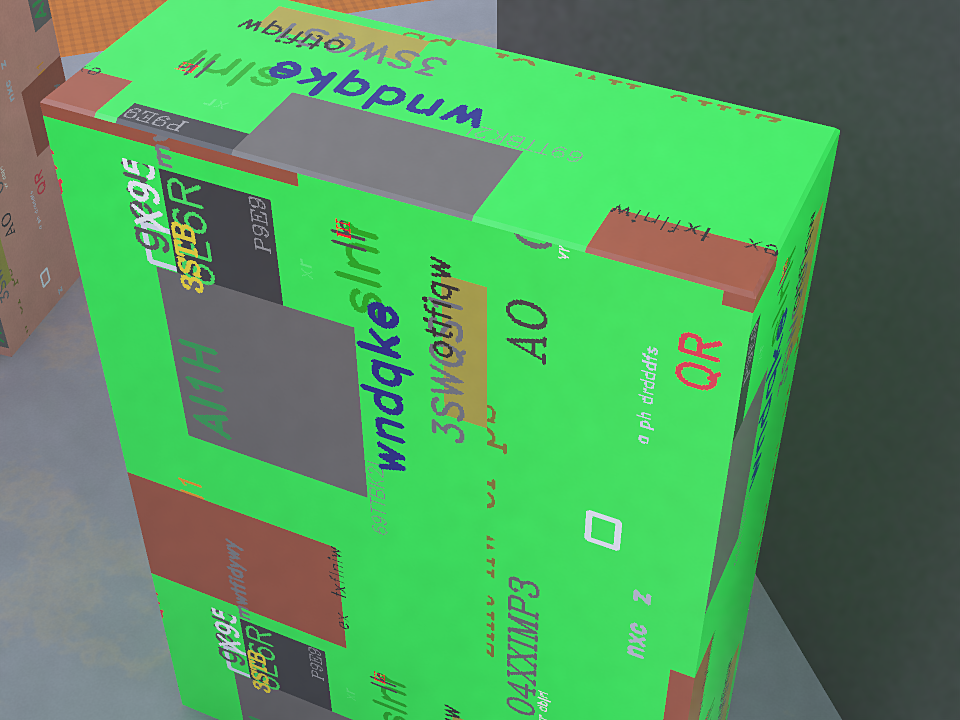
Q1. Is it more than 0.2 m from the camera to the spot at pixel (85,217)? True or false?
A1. true

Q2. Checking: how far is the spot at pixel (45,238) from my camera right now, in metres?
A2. roughly 0.552 m

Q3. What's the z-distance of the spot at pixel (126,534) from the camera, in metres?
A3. roughly 0.483 m

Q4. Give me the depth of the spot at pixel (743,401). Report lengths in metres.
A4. roughly 0.269 m

